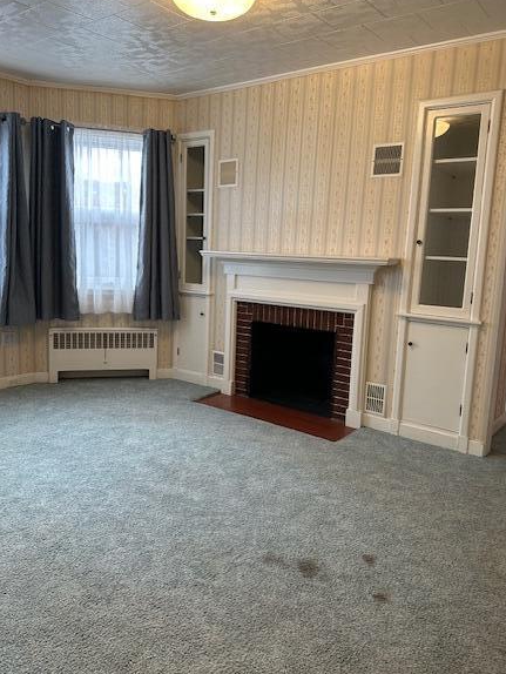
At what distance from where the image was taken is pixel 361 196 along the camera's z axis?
3.90 meters

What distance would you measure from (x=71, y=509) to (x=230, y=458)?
1049 millimetres

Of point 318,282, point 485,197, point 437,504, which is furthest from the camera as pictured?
point 318,282

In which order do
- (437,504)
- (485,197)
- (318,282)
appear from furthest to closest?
1. (318,282)
2. (485,197)
3. (437,504)

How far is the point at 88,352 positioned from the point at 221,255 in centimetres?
162

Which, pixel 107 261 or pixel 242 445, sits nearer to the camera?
pixel 242 445

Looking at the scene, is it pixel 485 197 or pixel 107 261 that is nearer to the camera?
pixel 485 197

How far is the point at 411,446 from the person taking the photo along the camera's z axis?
367 cm

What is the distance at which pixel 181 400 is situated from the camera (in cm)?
448

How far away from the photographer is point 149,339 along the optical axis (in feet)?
16.7

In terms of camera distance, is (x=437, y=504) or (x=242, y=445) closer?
(x=437, y=504)

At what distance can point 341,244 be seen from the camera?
4035 millimetres

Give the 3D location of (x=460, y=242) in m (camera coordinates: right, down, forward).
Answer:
(1.42, -0.65, 3.56)

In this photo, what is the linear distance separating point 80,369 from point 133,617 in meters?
3.39

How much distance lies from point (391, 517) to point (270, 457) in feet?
3.00

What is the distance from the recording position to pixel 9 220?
4.31 metres

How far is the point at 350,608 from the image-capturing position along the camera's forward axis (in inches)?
78.5

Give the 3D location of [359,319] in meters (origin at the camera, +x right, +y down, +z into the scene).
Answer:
(0.81, -0.13, 3.96)

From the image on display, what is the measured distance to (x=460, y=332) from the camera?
3.56 m

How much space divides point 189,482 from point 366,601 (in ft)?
4.05

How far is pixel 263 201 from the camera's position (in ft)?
14.5

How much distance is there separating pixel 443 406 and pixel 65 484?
2534mm

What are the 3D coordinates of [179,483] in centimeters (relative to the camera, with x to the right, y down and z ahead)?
(-42, 82, 294)
